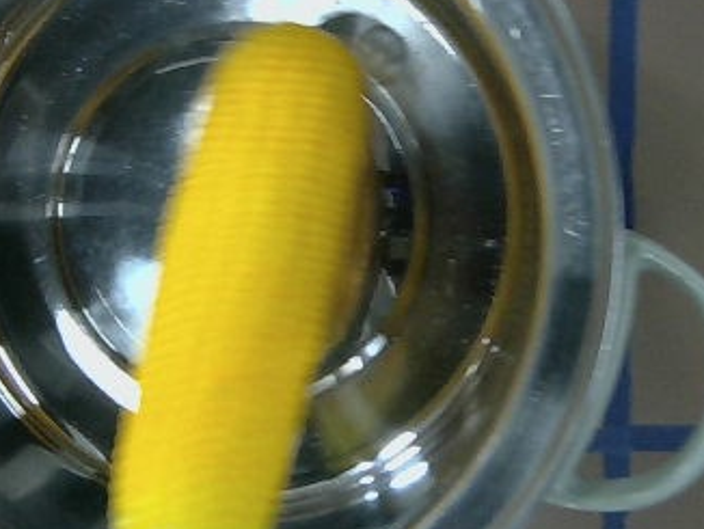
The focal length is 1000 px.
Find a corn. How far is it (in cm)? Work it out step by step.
Pixel: (266, 221)
Edge pixels: (157, 298), (326, 349)
Apparent size = √((326 - 157)² + (349 - 298)²) = 177 px
Physical size ≈ 4.5 cm
Distance = focal length · physical size / apparent size = 1000 · 4.5 / 177 = 25.4 cm
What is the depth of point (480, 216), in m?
0.324
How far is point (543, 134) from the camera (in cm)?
24.3
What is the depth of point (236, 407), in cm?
24.2
